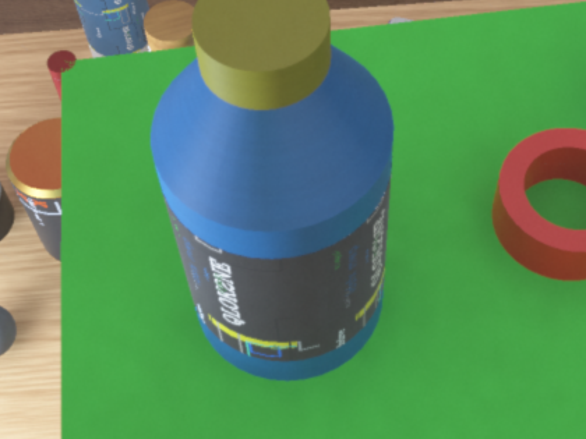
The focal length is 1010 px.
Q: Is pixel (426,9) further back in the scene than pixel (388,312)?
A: yes
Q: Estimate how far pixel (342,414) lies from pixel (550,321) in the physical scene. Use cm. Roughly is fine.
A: Estimated: 7 centimetres.
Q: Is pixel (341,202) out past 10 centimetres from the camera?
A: yes
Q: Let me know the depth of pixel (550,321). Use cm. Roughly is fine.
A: 32 centimetres.
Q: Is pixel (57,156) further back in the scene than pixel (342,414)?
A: yes
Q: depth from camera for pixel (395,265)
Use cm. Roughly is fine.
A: Somewhere near 33 centimetres.
